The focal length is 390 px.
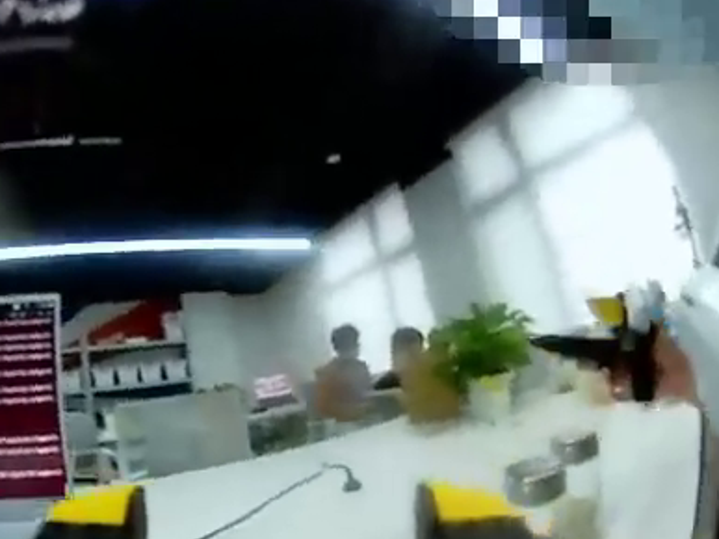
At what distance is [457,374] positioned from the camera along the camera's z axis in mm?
1204

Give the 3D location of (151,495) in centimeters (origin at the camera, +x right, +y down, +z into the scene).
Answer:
(-47.7, 53.4, 70.4)

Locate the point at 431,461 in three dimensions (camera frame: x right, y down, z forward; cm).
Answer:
(17.5, 41.0, 76.5)

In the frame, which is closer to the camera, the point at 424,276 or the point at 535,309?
the point at 535,309

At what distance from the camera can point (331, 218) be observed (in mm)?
4617

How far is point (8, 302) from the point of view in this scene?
290mm

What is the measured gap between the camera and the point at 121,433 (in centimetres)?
184.4

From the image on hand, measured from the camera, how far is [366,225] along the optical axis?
168.24 inches

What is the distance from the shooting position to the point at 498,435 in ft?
2.85

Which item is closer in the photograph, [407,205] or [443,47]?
[443,47]

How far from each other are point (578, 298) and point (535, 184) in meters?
0.87

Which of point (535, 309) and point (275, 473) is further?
point (535, 309)

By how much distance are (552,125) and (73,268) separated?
17.056 feet

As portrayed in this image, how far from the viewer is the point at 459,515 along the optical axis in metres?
0.09

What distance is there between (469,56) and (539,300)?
1.87m

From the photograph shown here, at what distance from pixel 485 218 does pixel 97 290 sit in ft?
15.89

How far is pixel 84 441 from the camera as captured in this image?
2.71m

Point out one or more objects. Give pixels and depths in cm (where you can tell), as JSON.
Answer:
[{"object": "black cable", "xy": [255, 512]}, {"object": "potted plant", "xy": [482, 350], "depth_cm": 115.1}]
